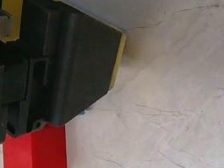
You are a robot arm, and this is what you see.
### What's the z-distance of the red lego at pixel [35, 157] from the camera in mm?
221 millimeters

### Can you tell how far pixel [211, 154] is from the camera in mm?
178 millimeters

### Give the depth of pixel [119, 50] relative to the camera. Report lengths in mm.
176 millimeters

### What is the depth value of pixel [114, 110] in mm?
218 millimeters

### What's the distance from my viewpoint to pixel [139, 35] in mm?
207 millimeters

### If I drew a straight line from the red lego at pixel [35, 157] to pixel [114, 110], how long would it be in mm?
61 millimeters

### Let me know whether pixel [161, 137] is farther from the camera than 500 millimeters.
no

